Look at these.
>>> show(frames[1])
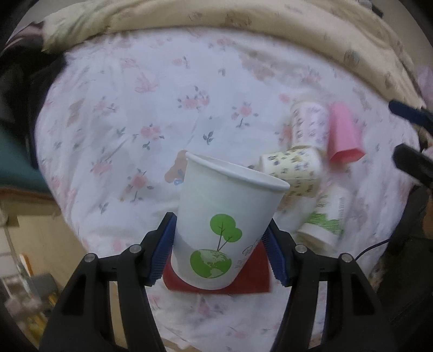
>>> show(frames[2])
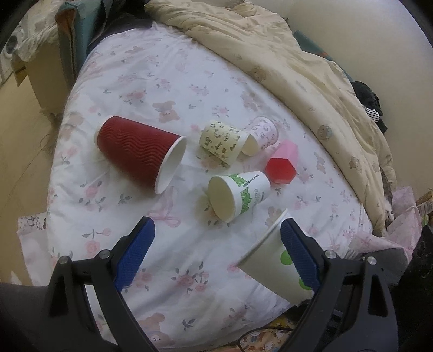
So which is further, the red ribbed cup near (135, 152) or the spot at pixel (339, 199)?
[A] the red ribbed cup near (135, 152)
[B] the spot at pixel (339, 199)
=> [B] the spot at pixel (339, 199)
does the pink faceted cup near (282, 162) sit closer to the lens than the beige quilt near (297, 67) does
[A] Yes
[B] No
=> [A] Yes
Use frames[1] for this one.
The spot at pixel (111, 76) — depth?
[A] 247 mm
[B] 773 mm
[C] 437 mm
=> [A] 247 mm
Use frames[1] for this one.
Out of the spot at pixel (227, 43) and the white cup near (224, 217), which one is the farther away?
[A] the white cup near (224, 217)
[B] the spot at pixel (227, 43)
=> [B] the spot at pixel (227, 43)
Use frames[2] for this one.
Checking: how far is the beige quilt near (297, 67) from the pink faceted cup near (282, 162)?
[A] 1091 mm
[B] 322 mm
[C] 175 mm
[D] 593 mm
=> [D] 593 mm
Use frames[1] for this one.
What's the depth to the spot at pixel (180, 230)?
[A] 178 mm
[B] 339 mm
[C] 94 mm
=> [C] 94 mm
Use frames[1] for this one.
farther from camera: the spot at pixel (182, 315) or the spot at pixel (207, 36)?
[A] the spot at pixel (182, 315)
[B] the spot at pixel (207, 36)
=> [B] the spot at pixel (207, 36)
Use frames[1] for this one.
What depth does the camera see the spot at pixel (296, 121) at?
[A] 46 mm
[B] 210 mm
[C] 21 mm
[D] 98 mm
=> [B] 210 mm
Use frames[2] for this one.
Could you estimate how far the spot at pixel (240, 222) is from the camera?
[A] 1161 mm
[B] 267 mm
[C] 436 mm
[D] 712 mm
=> [B] 267 mm
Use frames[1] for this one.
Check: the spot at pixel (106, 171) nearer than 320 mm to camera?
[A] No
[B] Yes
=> [B] Yes
